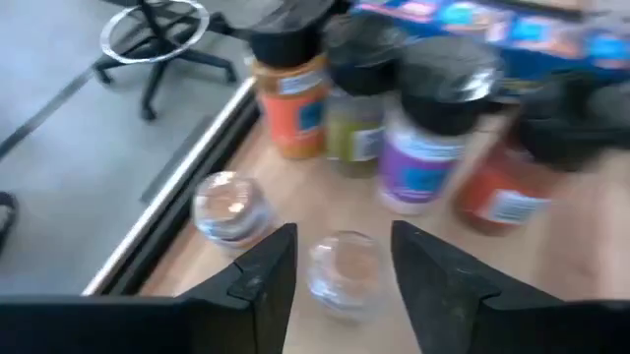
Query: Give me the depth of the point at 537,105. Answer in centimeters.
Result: 12.8 centimeters
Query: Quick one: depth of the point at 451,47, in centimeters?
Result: 14.2 centimeters
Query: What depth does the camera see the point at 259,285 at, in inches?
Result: 2.4 inches
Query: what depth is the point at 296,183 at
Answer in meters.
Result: 0.241 meters
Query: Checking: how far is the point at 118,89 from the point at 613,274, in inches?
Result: 69.9 inches
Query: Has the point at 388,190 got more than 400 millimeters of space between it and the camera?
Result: No
